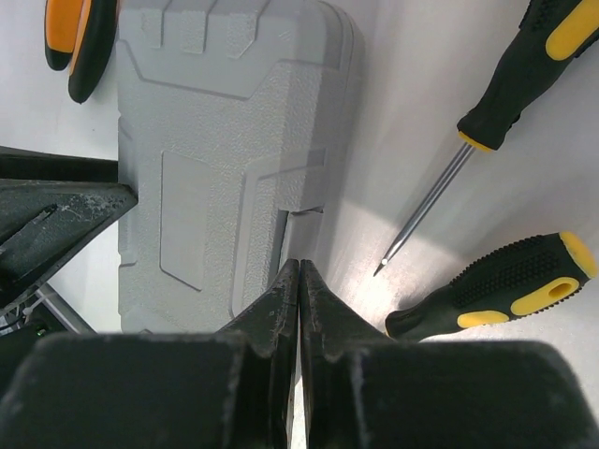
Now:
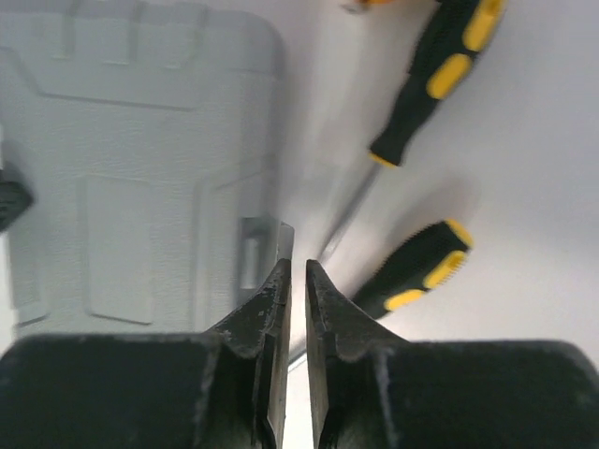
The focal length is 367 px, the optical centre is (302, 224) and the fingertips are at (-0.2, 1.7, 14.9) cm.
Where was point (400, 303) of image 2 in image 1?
[476, 322]
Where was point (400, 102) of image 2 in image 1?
[506, 65]
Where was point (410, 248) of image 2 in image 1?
[498, 258]
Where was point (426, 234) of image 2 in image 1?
[524, 245]
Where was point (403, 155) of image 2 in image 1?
[506, 138]
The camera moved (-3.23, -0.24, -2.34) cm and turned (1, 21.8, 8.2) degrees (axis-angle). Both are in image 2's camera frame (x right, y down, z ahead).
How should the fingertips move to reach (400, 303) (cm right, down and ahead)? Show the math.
Same point in image 1: (476, 322)
Lens distortion: small
Without the rotation = (476, 322) rotated by (-1, -21.8, -8.2) degrees = (337, 305)
Shift in x = 337 − 400 = -63 px
Pixels from centre = 337 − 302 = 35 px
Depth = (focal length × move right − pixels from centre × move ahead) ÷ shift = (367 × (-3.23) − 35 × (-2.34)) ÷ (-63) = (-1185.41 − (-81.9)) ÷ (-63) = -1103.51 ÷ (-63) = 17.5 cm
Right of the camera = (x − centre x) × depth ÷ focal length = (400 − 302) × 17.5 ÷ 367 = 4.7 cm
Down from the camera = (y − centre y) × depth ÷ focal length = (303 − 224) × 17.5 ÷ 367 = 3.8 cm
From the fingertips = (right, down, depth) − fingertips = (4.7, 3.8, 17.5) − (-0.2, 1.7, 14.9) = (4.9, 2.1, 2.6) cm
Between the fingers? no
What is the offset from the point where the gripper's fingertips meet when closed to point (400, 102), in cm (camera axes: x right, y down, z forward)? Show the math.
Same point in image 1: (506, 65)
Lens distortion: small
Without the rotation = (506, 65) rotated by (-1, -21.8, -8.2) degrees = (328, 75)
Shift in x = 328 − 400 = -72 px
Pixels from centre = 328 − 302 = 26 px
Depth = (focal length × move right − pixels from centre × move ahead) ÷ shift = (367 × (-3.23) − 26 × (-2.34)) ÷ (-72) = (-1185.41 − (-60.84)) ÷ (-72) = -1124.57 ÷ (-72) = 15.6 cm
Right of the camera = (x − centre x) × depth ÷ focal length = (400 − 302) × 15.6 ÷ 367 = 4.2 cm
Down from the camera = (y − centre y) × depth ÷ focal length = (102 − 224) × 15.6 ÷ 367 = -5.2 cm
From the fingertips = (right, down, depth) − fingertips = (4.2, -5.2, 15.6) − (-0.2, 1.7, 14.9) = (4.4, -6.9, 0.7) cm
Between the fingers? no
